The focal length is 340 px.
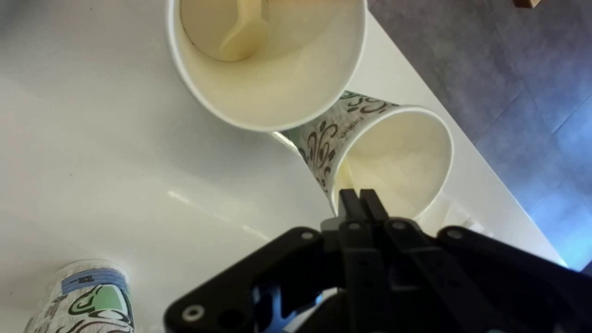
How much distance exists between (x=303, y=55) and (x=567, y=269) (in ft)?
0.495

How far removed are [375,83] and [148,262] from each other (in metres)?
0.258

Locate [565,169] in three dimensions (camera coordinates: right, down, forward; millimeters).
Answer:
(1623, 6, 2067)

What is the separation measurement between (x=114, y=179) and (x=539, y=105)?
6.617 feet

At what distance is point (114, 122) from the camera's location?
0.784ft

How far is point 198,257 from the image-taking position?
12.59 inches

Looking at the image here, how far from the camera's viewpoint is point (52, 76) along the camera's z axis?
0.214 m

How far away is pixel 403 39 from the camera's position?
1.269 meters

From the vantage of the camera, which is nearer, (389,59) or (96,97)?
(96,97)

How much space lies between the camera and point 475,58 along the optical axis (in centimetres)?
143.8

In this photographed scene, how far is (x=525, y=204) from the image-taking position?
208.3 cm

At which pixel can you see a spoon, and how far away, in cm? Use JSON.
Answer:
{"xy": [248, 32], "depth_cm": 21.0}

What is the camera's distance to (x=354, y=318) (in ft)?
0.245

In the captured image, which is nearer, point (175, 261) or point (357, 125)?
point (357, 125)

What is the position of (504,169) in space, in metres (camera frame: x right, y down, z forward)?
(1.126, 0.006, 1.856)

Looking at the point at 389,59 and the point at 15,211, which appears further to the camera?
the point at 389,59

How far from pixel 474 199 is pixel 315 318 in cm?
41.3

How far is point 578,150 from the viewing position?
2.025 metres
